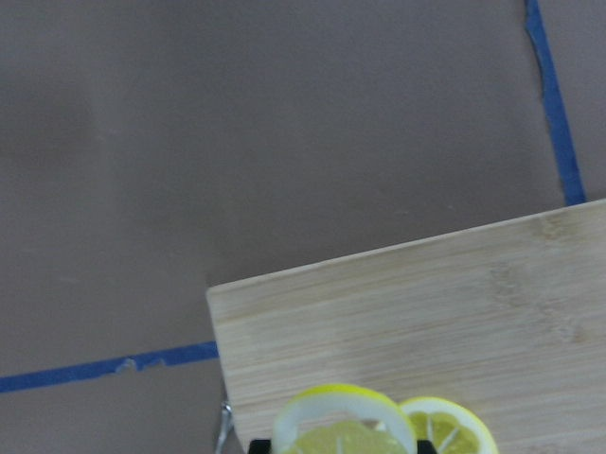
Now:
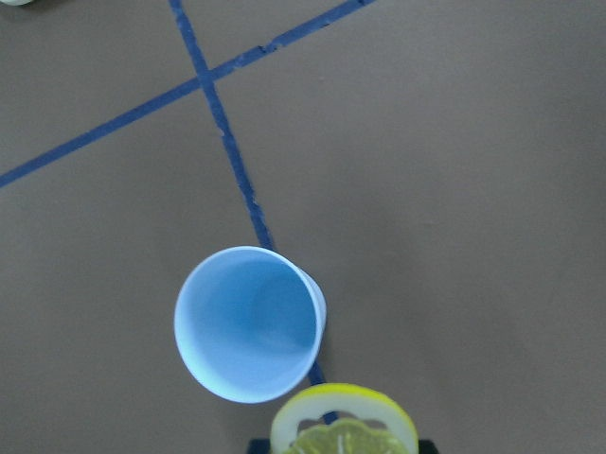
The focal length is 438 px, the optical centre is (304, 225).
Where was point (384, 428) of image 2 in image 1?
moved
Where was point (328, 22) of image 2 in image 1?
out of view
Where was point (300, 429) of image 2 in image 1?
moved
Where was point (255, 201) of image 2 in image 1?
out of view
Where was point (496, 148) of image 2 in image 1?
out of view
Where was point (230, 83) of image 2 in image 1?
out of view
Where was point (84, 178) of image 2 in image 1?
out of view
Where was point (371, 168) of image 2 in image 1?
out of view
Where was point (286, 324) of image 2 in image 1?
out of view
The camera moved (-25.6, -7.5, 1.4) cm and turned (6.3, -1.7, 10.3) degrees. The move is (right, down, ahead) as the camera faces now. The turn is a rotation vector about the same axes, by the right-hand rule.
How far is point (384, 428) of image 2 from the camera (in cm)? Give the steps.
Same point in image 1: it moved, so can't triangulate
Estimated depth: about 14.7 cm
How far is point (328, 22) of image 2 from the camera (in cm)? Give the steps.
Same point in image 1: out of view, so can't triangulate
Estimated depth: about 31.6 cm
